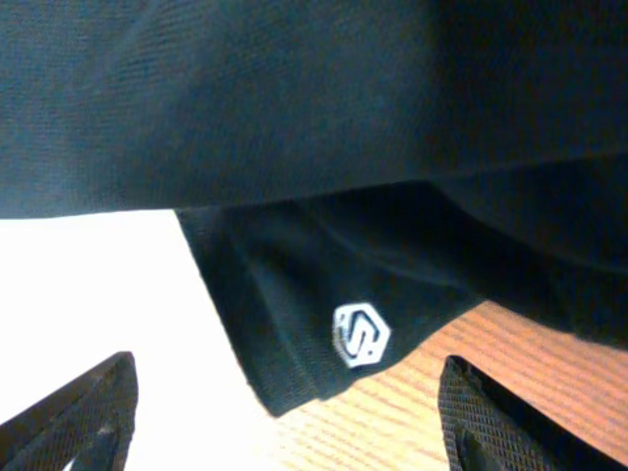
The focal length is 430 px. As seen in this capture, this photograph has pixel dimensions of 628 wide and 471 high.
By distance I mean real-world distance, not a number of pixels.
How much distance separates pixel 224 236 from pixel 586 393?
133 mm

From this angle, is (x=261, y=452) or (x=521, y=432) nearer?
(x=521, y=432)

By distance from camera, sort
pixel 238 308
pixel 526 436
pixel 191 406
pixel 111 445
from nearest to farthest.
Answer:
1. pixel 526 436
2. pixel 111 445
3. pixel 238 308
4. pixel 191 406

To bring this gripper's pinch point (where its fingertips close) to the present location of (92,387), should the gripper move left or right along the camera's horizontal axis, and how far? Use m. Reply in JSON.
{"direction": "left", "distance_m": 0.034}

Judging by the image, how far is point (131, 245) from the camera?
121 millimetres

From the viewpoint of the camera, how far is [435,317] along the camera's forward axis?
118 mm

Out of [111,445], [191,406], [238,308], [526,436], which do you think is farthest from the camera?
[191,406]

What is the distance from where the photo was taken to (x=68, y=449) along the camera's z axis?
6.8 cm

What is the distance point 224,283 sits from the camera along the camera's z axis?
0.112 meters

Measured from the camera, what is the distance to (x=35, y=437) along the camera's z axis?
2.32 inches

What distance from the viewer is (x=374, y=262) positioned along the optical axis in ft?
0.367

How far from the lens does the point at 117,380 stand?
0.084 meters

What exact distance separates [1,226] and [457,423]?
0.128 meters

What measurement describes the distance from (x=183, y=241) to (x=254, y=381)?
0.044m

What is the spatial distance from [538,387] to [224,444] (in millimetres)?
107

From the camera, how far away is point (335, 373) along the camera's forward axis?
0.114 m

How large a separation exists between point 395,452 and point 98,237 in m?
0.119

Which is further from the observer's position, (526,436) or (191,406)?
(191,406)

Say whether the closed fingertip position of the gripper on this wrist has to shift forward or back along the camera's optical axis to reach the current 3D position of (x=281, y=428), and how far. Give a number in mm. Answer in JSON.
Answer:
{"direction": "forward", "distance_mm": 46}

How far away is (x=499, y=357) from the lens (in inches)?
5.56

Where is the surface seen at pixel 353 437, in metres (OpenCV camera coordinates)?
(0.013, 0.068, 0.143)

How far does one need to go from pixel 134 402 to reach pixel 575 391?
0.140 meters

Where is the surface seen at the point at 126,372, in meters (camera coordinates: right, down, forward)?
(-0.041, 0.030, 0.089)

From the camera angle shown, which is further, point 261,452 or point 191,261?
point 261,452

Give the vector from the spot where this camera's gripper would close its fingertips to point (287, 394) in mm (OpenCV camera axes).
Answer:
(-2, 9, 22)

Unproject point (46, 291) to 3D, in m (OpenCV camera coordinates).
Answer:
(-0.080, 0.017, 0.122)

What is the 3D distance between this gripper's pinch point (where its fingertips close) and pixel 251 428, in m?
0.056
